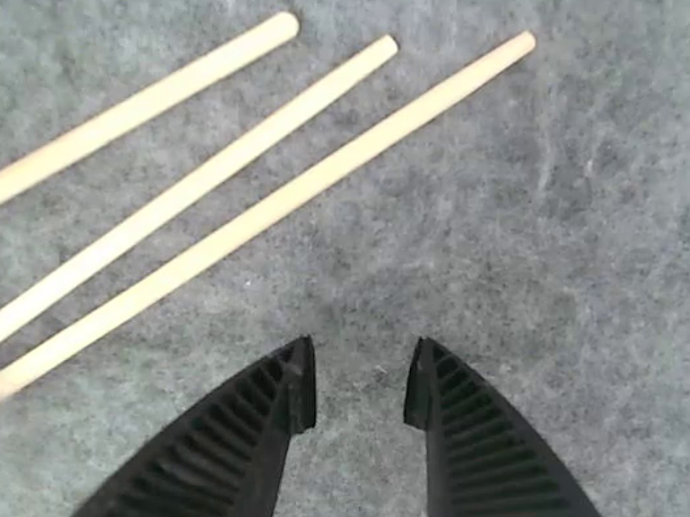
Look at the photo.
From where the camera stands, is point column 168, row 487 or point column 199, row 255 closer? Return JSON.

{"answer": "point column 168, row 487"}

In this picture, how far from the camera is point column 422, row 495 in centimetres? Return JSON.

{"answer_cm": 14.7}

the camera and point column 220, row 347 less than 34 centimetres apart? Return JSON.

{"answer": true}

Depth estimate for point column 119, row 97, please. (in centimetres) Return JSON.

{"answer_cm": 12.9}

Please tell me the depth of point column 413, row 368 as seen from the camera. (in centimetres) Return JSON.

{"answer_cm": 13.1}

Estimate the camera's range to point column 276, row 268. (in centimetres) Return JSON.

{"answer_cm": 13.8}

